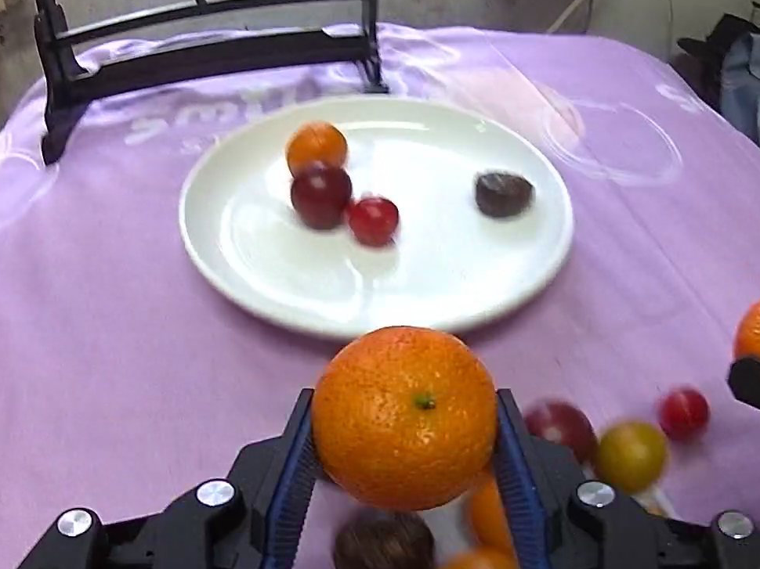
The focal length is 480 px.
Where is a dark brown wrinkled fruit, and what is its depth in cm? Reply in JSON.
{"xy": [504, 194], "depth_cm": 31.2}
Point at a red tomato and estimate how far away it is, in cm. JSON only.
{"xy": [682, 413], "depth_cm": 21.1}
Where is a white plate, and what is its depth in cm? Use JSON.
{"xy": [456, 268], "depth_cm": 29.3}
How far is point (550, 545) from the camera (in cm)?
6.4
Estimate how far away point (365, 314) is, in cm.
26.4
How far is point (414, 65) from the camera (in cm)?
50.5
